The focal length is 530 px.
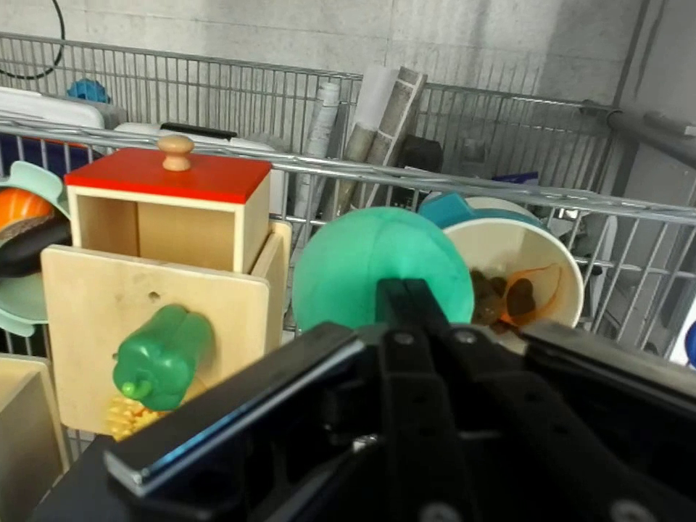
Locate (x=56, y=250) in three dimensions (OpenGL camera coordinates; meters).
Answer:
(-0.183, 0.007, -0.323)

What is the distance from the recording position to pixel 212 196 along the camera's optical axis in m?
0.315

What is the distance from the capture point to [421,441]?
0.285ft

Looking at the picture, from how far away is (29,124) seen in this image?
0.416m

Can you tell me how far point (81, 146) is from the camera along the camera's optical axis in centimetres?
42.6

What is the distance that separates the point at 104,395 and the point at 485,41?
3.030ft

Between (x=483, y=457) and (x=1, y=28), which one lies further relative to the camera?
(x=1, y=28)

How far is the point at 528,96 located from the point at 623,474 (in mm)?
958

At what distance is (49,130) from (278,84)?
2.019 ft

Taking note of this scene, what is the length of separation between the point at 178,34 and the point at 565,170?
0.786 metres

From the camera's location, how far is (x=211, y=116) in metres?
1.007

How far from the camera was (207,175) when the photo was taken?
343mm

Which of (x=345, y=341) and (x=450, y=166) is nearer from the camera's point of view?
(x=345, y=341)

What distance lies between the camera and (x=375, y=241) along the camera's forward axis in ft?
0.577

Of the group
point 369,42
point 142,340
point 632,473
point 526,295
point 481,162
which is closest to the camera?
point 632,473

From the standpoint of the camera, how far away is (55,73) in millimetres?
1053

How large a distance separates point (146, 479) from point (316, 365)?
4.1 cm

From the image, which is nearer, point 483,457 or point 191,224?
point 483,457

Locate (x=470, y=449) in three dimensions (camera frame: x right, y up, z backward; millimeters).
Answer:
(21, -32, -92)

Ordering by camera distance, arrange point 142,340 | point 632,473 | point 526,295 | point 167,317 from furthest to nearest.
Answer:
1. point 526,295
2. point 167,317
3. point 142,340
4. point 632,473

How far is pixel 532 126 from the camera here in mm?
969

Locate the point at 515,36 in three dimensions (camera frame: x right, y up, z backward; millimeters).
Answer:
(308, 414, -1003)

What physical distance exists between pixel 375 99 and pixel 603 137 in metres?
0.411
